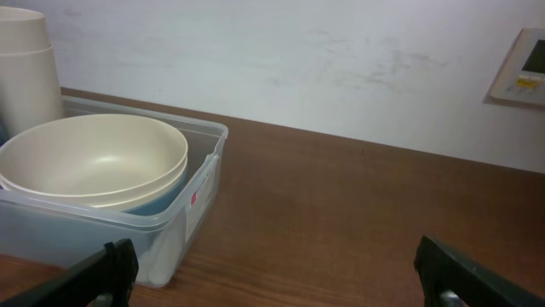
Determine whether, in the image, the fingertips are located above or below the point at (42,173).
In the image, the fingertips are below the point at (42,173).
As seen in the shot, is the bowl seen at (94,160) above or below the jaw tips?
In the shot, the bowl seen at (94,160) is above the jaw tips.
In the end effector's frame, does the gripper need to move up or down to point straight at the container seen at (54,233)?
Go down.
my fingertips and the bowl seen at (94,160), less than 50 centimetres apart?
Yes
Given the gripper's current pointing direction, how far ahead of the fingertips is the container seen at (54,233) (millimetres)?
The container seen at (54,233) is 107 millimetres ahead.
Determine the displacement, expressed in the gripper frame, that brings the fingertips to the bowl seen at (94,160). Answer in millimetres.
Move the gripper 227 millimetres left, 84 millimetres down and 241 millimetres forward.
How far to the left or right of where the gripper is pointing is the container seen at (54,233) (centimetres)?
Something like 18.1 centimetres left.
